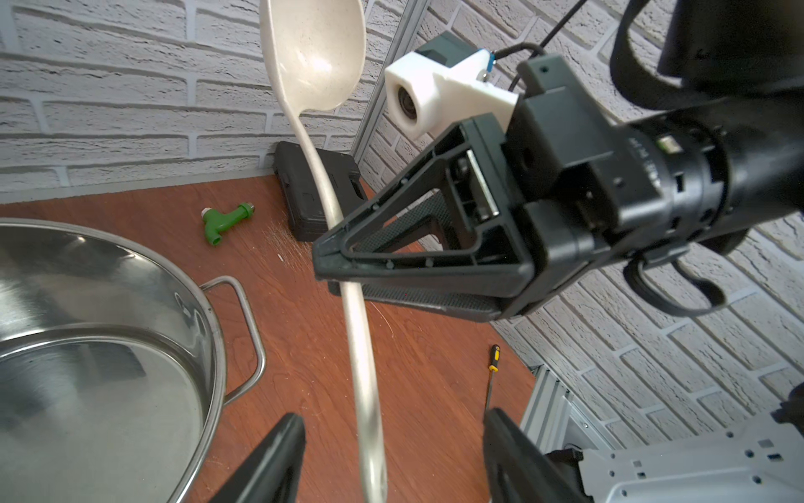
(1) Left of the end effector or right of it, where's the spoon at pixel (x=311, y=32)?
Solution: left
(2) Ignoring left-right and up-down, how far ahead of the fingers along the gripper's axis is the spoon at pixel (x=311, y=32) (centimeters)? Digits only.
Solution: 15.5
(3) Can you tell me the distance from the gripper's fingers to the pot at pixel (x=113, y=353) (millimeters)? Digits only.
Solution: 385
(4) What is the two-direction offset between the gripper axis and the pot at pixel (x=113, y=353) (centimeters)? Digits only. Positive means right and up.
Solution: -31.5, -14.1
